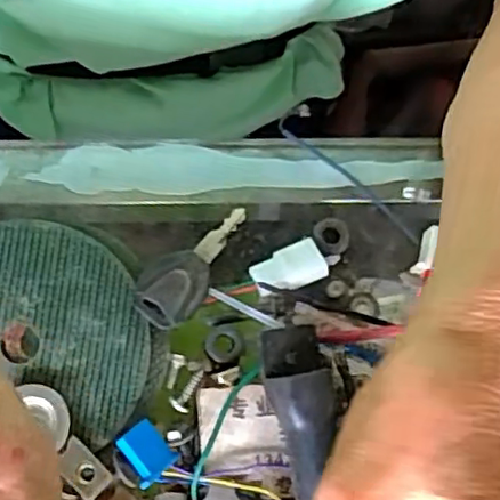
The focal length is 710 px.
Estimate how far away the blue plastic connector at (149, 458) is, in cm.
28.1
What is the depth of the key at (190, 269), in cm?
30.1
